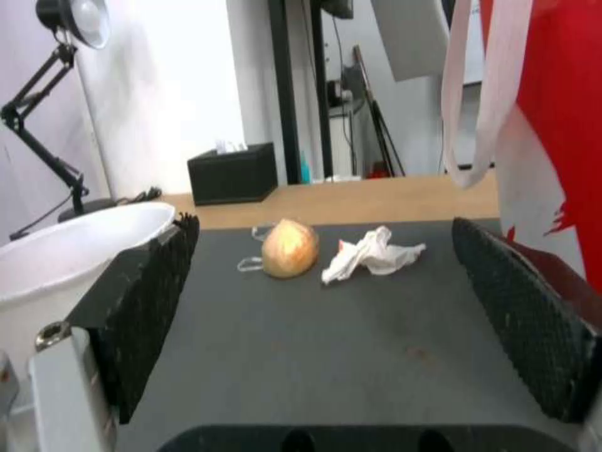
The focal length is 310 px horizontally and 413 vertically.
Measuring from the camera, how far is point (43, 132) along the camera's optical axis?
100.5 cm

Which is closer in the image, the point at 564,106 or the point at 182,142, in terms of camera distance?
the point at 564,106

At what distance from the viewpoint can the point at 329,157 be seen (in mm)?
1524

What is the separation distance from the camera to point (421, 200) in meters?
0.62

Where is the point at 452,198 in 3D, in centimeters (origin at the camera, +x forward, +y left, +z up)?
(59.9, -29.8, 3.5)

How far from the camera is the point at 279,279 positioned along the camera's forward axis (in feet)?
1.44

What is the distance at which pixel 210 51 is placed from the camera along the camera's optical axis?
82.0 centimetres

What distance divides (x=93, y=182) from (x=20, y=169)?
27.2cm

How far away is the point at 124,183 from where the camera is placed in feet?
3.38

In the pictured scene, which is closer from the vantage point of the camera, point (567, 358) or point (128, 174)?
point (567, 358)

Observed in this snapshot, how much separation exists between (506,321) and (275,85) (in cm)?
103.6

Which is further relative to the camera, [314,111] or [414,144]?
[414,144]

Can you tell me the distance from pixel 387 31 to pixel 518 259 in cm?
187.0

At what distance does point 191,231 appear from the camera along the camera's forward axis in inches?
4.97

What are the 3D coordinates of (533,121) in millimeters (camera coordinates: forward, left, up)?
(204, -157, 51)

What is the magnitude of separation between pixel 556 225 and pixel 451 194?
43.9 cm

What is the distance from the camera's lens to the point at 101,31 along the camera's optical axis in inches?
29.84
